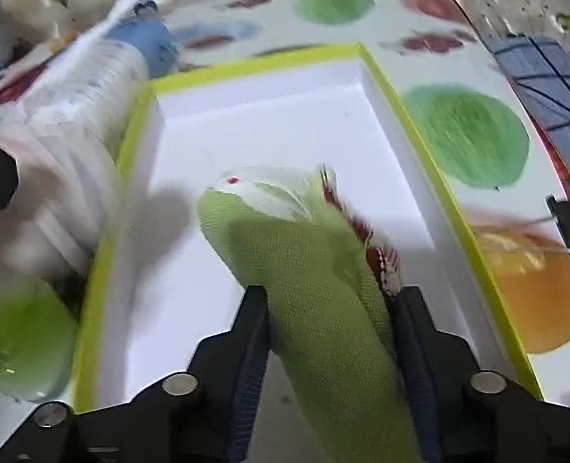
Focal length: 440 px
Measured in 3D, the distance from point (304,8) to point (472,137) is 0.27 m.
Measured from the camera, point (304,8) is 0.42 m away.
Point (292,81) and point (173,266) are 0.15 m apart.
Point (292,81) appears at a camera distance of 0.29 m.
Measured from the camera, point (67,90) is 0.22 m away.
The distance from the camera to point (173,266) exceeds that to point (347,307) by 0.10 m.
